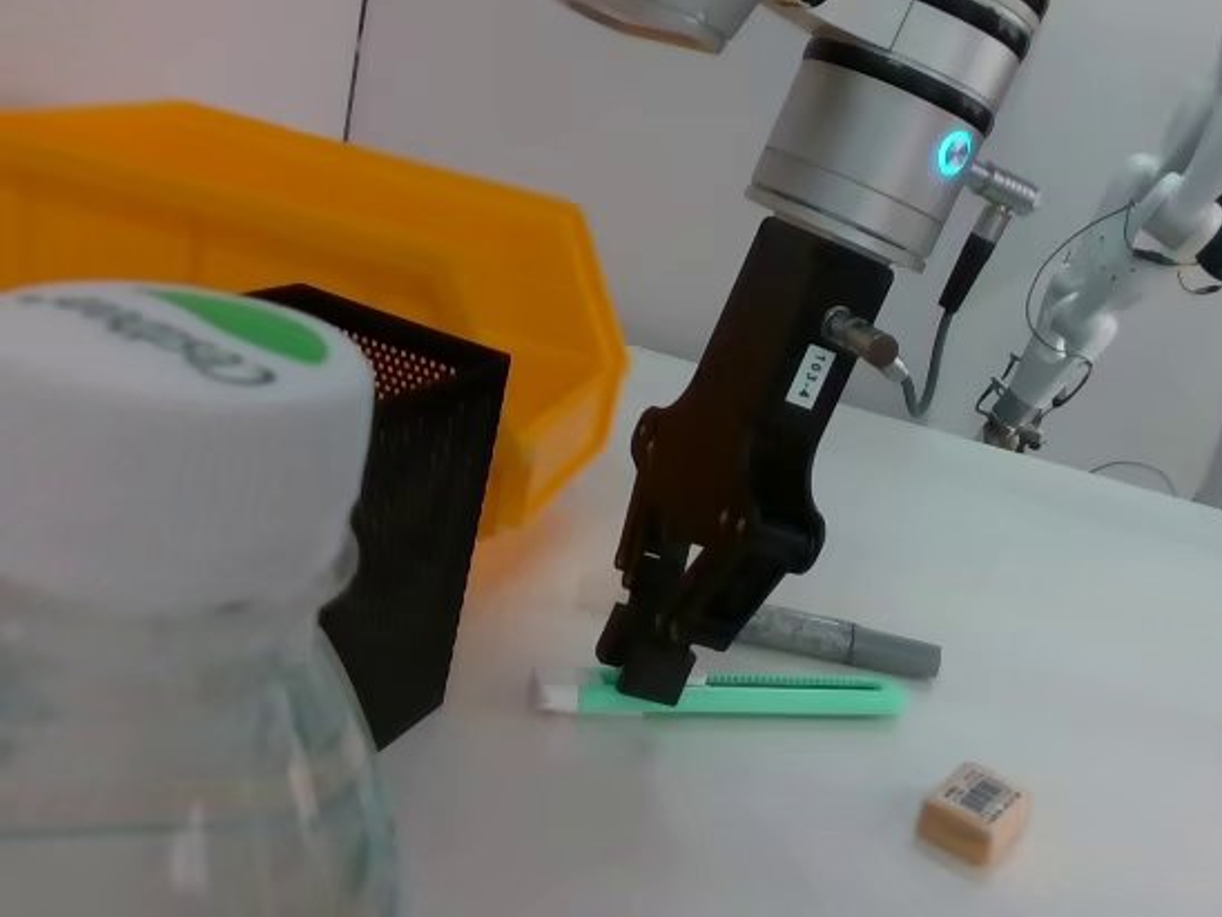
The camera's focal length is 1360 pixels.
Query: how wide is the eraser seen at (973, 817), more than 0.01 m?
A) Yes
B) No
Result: A
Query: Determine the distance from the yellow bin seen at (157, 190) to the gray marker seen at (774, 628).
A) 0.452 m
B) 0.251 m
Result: B
